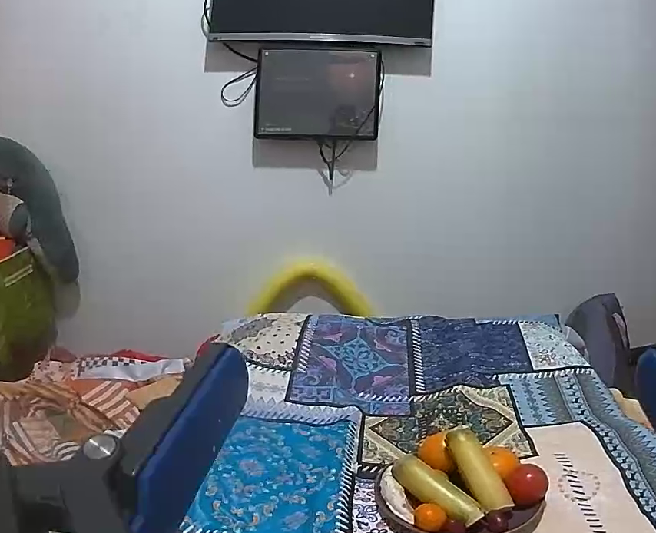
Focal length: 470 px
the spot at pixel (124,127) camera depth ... 1.48 m
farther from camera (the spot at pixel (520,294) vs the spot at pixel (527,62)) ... the spot at pixel (520,294)
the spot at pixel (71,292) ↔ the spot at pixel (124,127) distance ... 0.65 m
